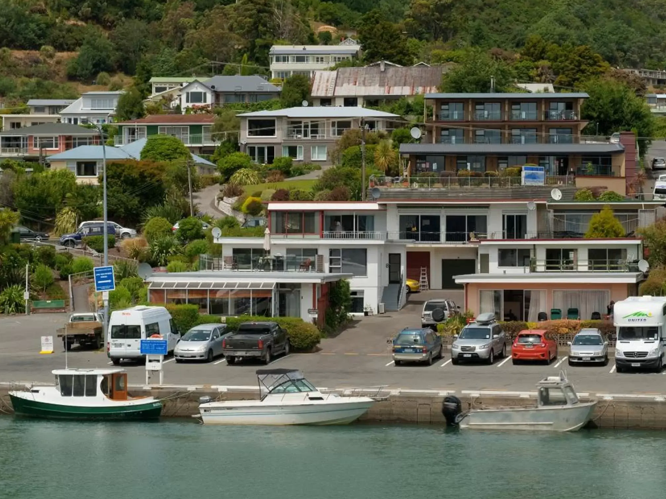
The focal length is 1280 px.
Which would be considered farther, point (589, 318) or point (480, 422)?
point (589, 318)

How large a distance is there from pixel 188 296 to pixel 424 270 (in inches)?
711

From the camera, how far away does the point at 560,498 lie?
111ft

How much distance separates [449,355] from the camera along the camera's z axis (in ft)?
173

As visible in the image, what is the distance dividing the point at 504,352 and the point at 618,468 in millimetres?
15414

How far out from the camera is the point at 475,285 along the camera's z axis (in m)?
58.7

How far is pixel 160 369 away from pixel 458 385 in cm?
1070

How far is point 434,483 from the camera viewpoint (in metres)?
35.3

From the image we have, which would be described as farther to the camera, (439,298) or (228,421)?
(439,298)

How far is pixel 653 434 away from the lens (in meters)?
40.2

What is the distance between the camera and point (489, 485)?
35.1 metres

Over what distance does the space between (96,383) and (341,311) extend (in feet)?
55.2

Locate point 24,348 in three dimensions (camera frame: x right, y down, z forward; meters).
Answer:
(-13.21, 4.26, 55.36)

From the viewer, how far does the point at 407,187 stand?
242ft

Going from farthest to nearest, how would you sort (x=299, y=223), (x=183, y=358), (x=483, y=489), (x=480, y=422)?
(x=299, y=223) → (x=183, y=358) → (x=480, y=422) → (x=483, y=489)

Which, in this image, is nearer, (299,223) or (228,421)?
(228,421)

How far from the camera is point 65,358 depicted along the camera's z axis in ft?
169

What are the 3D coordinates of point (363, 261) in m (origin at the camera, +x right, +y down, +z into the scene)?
(1.51, 0.61, 63.77)

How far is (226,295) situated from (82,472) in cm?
1916

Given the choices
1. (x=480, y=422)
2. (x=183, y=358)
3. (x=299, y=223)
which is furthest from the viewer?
(x=299, y=223)

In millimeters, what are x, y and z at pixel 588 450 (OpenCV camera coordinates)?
(7762, 6128, 38709)

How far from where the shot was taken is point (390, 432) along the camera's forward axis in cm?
4171

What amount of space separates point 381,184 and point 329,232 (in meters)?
12.7
